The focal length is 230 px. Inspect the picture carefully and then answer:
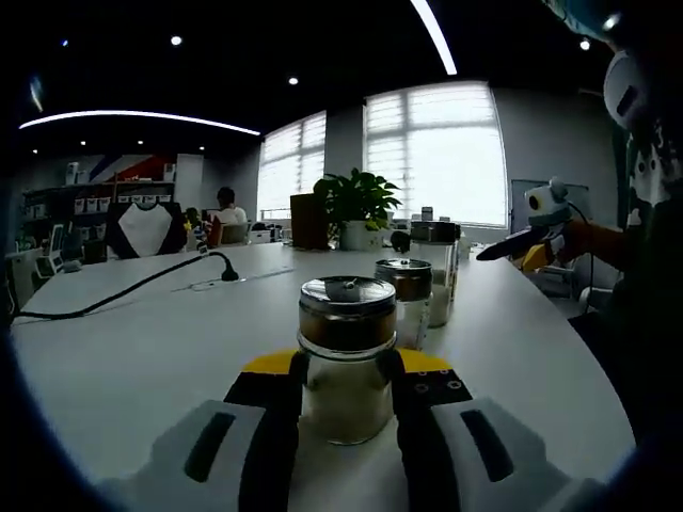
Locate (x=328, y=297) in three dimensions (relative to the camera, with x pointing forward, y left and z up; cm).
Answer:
(8.7, 0.8, -1.7)

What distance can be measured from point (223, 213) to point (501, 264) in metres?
2.599

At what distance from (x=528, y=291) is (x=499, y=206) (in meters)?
2.064

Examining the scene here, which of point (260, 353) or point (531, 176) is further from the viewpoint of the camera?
point (531, 176)

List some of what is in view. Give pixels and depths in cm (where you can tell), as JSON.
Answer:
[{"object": "small jar", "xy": [345, 356], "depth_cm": 8.1}, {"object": "white table", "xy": [139, 352]}]

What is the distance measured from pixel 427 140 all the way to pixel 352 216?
6.400ft

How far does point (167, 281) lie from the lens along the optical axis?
35.9cm

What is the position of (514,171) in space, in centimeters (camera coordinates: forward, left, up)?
(174.6, -172.8, 85.4)

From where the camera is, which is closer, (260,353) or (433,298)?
(260,353)

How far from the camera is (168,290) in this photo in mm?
304

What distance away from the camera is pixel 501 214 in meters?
1.926

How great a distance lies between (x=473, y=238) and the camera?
2.100 metres

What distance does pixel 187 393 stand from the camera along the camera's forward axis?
0.340 ft

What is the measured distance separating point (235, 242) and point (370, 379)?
2.648 metres

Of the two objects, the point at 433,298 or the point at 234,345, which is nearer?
the point at 234,345

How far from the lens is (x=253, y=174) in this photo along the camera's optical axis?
4.061 m

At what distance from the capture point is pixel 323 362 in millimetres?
83

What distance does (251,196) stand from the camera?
414.0cm
